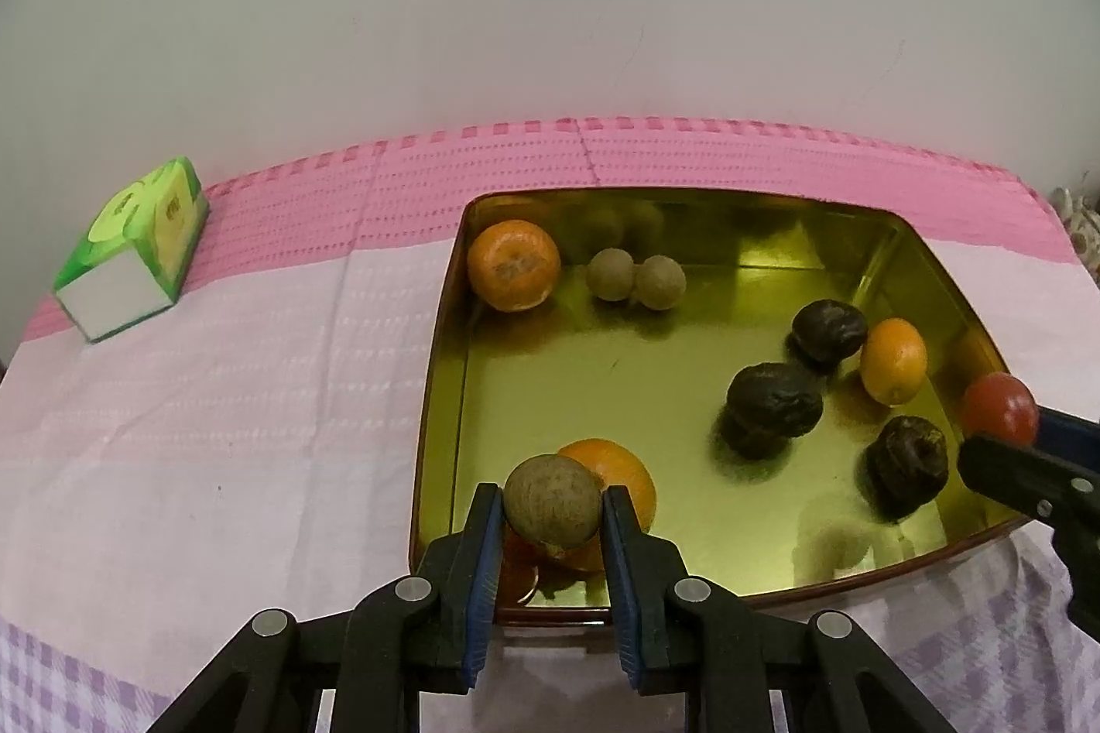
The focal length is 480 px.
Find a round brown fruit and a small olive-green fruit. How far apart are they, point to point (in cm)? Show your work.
Round brown fruit: at (553, 505), depth ≈ 10.9 cm
Small olive-green fruit: at (609, 275), depth ≈ 21.5 cm
Gap across the image ≈ 8.1 cm
Depth gap = 21.5 - 10.9 = 10.6 cm
Distance = √(gap across the image² + depth gap²) = √(8.1² + 10.6²) = 13.3 cm
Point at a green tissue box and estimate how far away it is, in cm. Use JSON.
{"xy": [158, 219], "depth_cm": 23.5}
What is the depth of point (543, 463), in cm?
11.7
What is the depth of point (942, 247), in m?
0.27
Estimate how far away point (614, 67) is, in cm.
32.8
